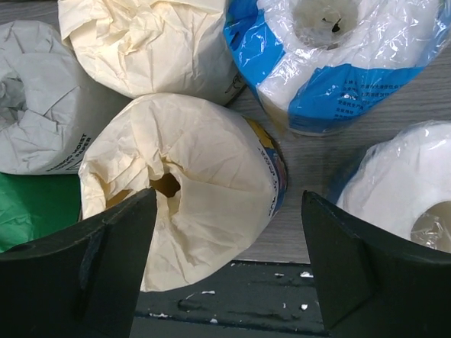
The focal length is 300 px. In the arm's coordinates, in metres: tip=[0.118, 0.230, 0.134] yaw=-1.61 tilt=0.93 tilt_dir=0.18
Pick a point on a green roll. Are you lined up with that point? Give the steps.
Green roll: pixel (29, 207)
Spot straight below the gripper: (229, 200)
Offset right in the picture ≈ -0.144 m
Offset up in the picture ≈ -0.012 m
Picture right, in the arm's axes = (cos(yaw), sin(yaw)) = (cos(-1.61), sin(-1.61)) = (-0.039, -0.999)
Picture up, in the arm's axes = (-sin(yaw), cos(yaw)) = (0.999, -0.039)
Move = offset right * picture right + offset up * picture up = -0.144 * (-0.039, -0.999) + (-0.012) * (0.999, -0.039) = (-0.006, 0.144) m
New position = tip + move = (0.118, 0.230) + (-0.006, 0.144) = (0.112, 0.374) m
Length of the move = sqrt((-0.006)^2 + 0.144^2) = 0.144 m
Lined up (within 0.02 m)? 0.144 >= 0.02, so no
